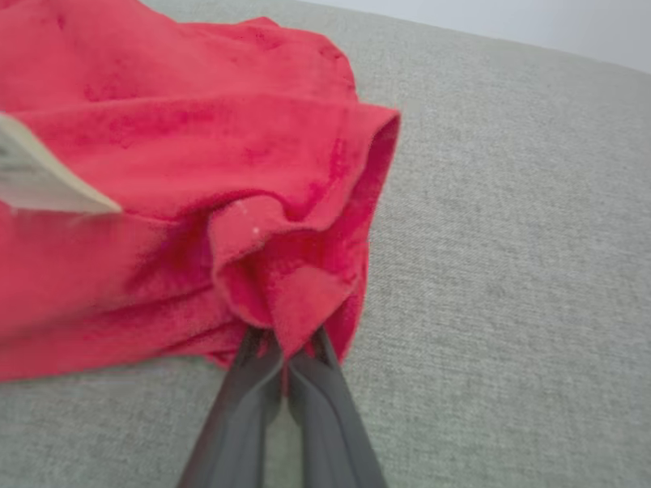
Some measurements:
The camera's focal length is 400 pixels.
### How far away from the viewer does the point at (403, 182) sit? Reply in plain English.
It's about 166 millimeters away.

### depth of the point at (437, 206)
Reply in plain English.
It's roughly 161 millimeters from the lens.

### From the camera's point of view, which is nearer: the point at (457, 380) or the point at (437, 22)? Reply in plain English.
The point at (457, 380) is closest.

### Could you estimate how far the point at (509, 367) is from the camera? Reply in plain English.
It's roughly 124 millimeters from the lens.

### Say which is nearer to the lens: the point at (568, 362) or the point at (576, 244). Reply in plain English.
The point at (568, 362) is nearer.

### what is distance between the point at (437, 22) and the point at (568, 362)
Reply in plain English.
Roughly 484 millimeters.

